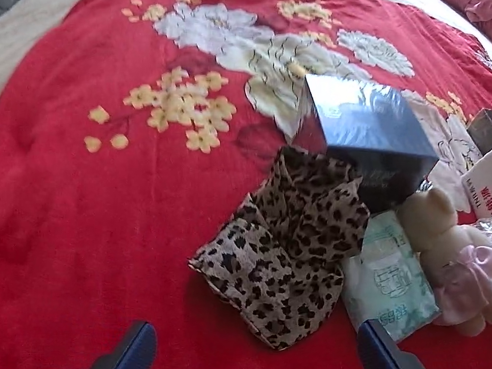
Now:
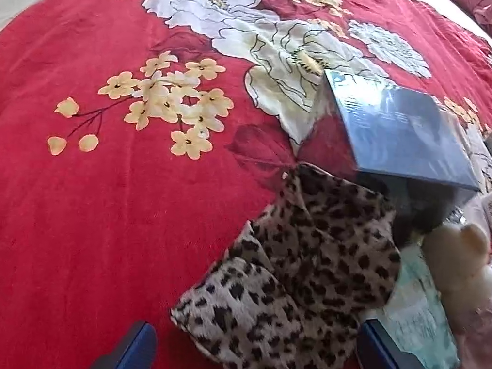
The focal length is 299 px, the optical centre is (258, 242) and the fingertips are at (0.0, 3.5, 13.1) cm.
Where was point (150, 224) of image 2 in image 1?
[172, 200]
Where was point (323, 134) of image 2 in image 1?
[306, 125]
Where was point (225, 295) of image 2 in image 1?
[231, 245]
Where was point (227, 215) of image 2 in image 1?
[233, 192]
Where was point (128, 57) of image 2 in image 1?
[145, 73]
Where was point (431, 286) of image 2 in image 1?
[405, 243]
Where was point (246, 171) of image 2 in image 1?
[248, 160]
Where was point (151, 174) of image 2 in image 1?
[172, 164]
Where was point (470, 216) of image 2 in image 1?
[446, 189]
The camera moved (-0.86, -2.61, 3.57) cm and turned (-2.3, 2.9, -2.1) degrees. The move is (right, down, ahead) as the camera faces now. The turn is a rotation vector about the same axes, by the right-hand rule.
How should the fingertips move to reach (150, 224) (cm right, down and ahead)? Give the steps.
In image 1: (172, 200)
Lens distortion: small
With the camera's turn undone = (172, 200) rotated by (2.3, -2.9, 2.1) degrees = (157, 183)
Parallax in y = 183 − 224 = -41 px
Pixels from centre = 183 − 242 = -59 px
Depth = (focal length × move down − pixels from centre × move ahead) / parallax = (299 × (-2.61) − (-59) × 3.57) / (-41) = (-780.39 − (-210.63)) / (-41) = -569.76 / (-41) = 13.9 cm
Right of the camera ≈ -5.3 cm
Down from the camera ≈ -0.9 cm
From the fingertips = (right, down, depth) − fingertips = (-5.3, -0.9, 13.9) − (0.0, 3.5, 13.1) = (-5.3, -4.4, 0.8) cm
Is that point where the fingertips would close? no
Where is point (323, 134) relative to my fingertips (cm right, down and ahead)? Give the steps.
In image 1: (306, 125)
Lens distortion: small
With the camera's turn undone = (306, 125) rotated by (2.3, -2.9, 2.1) degrees = (296, 113)
Parallax in x = 296 − 323 = -27 px
Pixels from centre = 296 − 258 = 38 px
Depth = (focal length × move right − pixels from centre × move ahead) / parallax = (299 × (-0.86) − 38 × 3.57) / (-27) = (-257.14 − 135.66) / (-27) = -392.8 / (-27) = 14.5 cm
Right of the camera ≈ 3.4 cm
Down from the camera ≈ -5.7 cm
From the fingertips = (right, down, depth) − fingertips = (3.4, -5.7, 14.5) − (0.0, 3.5, 13.1) = (3.4, -9.2, 1.4) cm
Is that point where the fingertips would close? no
